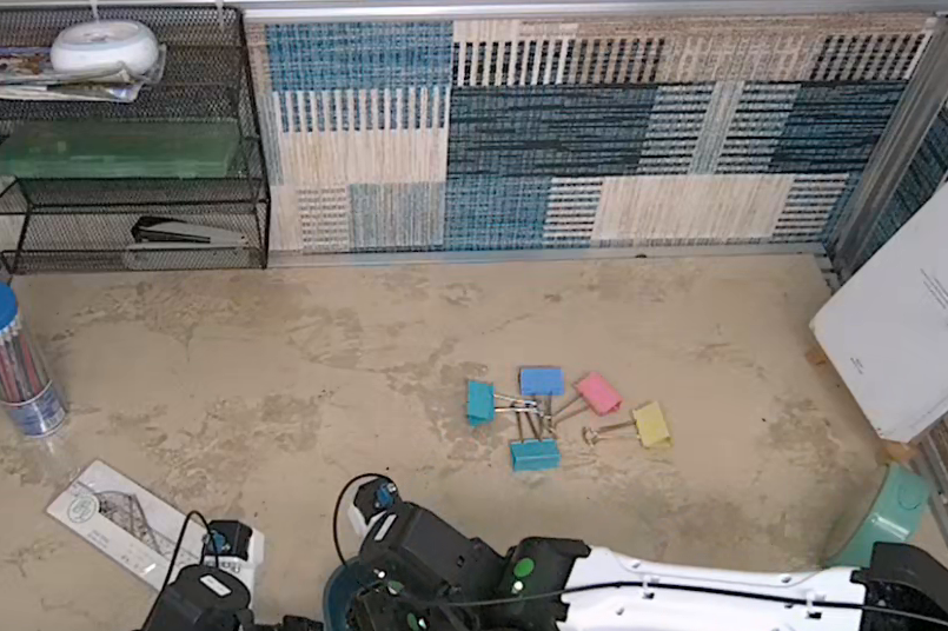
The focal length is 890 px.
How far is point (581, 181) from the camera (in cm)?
119.0
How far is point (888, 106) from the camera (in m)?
1.096
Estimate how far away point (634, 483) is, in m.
1.007
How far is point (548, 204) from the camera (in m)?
1.217
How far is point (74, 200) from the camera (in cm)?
117.2
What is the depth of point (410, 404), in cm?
107.7
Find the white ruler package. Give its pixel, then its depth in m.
(140, 526), 0.975 m
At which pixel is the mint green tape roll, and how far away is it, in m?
(903, 493), 0.849 m
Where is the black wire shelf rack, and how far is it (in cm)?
(101, 138), 108.6 cm
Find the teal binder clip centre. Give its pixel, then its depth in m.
(523, 457), 1.019 m
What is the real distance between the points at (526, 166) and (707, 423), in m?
0.394
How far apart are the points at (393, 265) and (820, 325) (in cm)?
54.2
